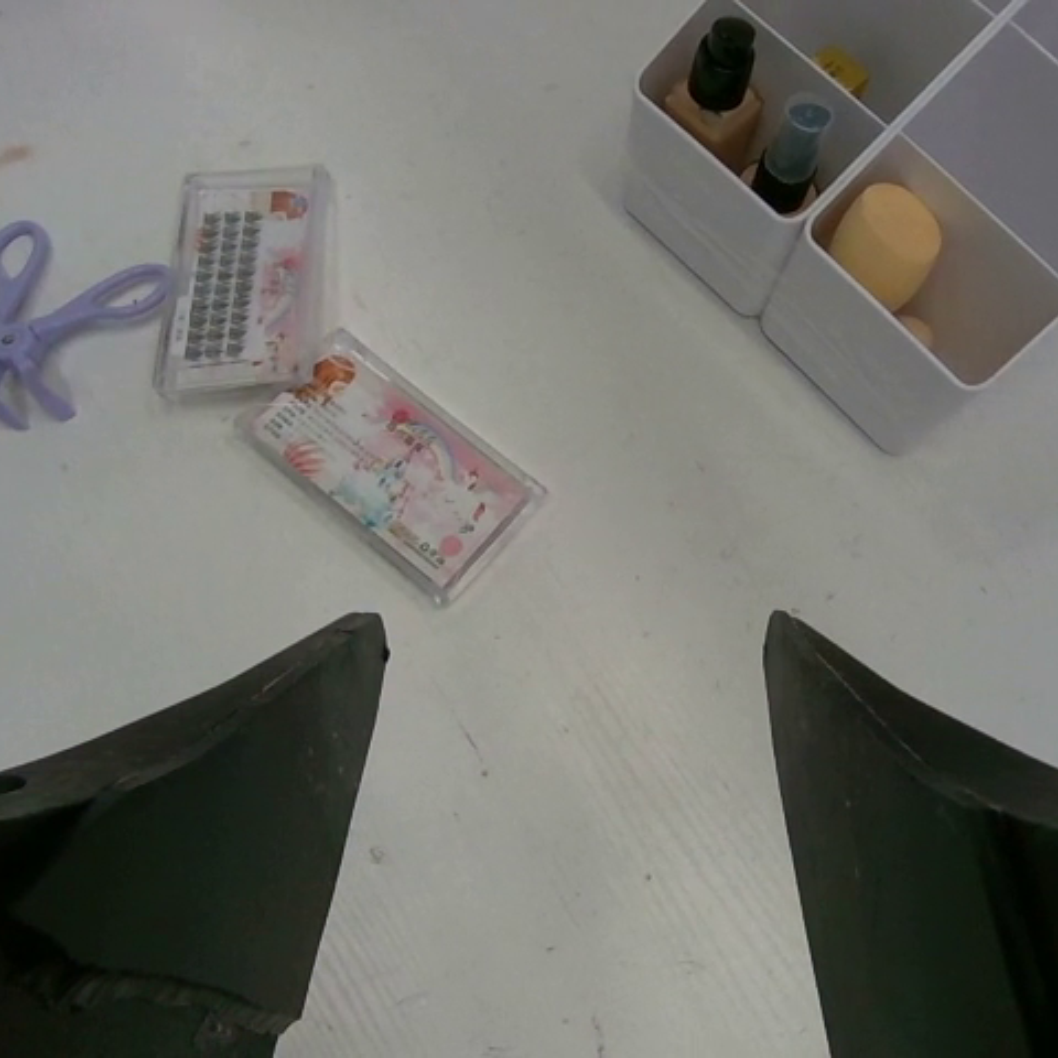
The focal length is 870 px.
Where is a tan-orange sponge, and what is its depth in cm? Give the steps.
Location: (889, 232)
Edges: (853, 205), (926, 278)
Size in pixels = √((926 - 853)² + (278 - 205)²) = 103 px
Physical size ≈ 3.9 cm
Distance = focal length · physical size / size in pixels = 870 · 3.9 / 103 = 32.9 cm
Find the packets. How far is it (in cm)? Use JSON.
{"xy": [393, 463], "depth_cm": 34.9}
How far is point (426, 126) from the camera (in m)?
0.420
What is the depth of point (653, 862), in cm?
32.4
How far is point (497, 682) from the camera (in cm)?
34.0
